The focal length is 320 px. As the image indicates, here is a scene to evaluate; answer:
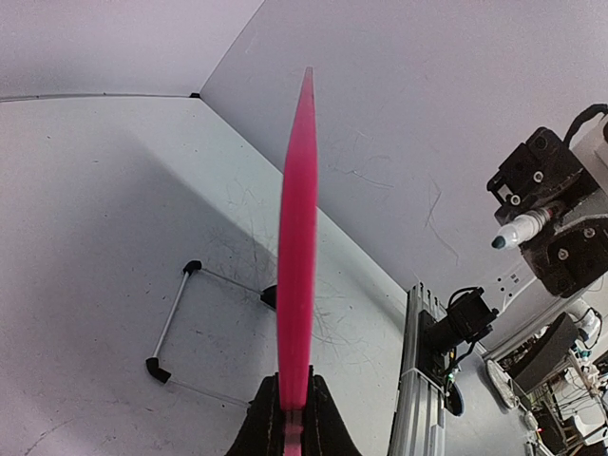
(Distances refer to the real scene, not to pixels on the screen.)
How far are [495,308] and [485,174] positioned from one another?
299 millimetres

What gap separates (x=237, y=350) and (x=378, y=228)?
0.494 meters

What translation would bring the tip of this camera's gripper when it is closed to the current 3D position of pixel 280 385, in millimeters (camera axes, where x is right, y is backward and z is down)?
(-4, 24, -14)

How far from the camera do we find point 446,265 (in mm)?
704

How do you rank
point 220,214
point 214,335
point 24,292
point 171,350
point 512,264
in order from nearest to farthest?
1. point 24,292
2. point 171,350
3. point 214,335
4. point 220,214
5. point 512,264

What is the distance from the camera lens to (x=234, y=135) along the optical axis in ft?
2.373

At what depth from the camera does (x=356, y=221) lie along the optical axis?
29.12 inches

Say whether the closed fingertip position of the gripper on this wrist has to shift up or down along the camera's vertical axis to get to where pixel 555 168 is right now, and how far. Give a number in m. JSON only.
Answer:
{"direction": "up", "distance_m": 0.083}

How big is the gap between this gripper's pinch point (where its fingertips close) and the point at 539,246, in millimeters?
113

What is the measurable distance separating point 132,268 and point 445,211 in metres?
0.629

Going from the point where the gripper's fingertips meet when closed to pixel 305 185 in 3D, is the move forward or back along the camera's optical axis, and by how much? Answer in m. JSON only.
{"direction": "back", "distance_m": 0.032}

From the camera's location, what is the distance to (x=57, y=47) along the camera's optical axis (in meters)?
0.356

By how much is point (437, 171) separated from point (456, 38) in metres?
0.303

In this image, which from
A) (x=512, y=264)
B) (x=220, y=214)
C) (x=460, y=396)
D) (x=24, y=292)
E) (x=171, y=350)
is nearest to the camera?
(x=24, y=292)

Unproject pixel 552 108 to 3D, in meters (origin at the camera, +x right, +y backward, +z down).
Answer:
(0.558, -0.519, -0.246)

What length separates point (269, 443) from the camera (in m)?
0.063

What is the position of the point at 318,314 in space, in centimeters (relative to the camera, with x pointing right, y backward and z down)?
(3.3, -45.7, 13.5)

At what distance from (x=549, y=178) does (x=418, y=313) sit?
546mm

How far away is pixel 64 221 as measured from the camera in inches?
11.07

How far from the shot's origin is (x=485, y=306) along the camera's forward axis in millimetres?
484

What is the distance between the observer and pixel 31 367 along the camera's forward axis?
0.171 meters

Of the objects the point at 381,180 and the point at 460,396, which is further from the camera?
the point at 381,180

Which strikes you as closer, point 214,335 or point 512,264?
point 214,335

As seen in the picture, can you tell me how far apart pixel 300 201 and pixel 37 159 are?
40.3 centimetres

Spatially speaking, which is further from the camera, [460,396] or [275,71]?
[275,71]

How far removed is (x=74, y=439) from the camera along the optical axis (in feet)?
0.517

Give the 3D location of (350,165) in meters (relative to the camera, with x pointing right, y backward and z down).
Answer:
(0.123, -0.719, -0.128)
